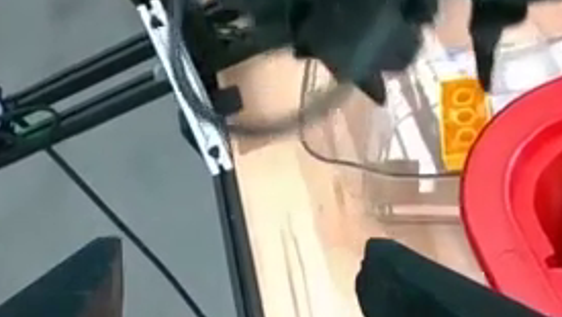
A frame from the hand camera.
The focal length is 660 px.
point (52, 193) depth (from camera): 161.7cm
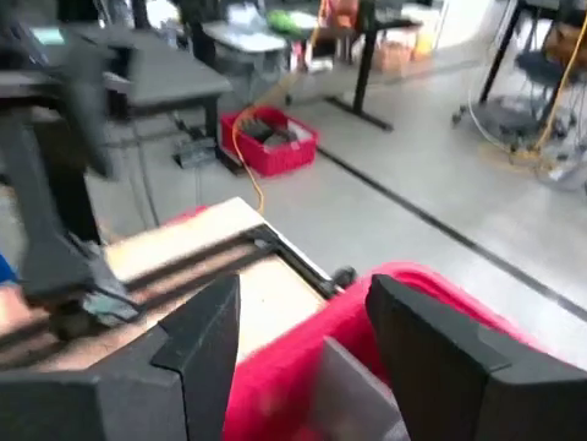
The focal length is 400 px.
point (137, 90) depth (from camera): 79.0cm
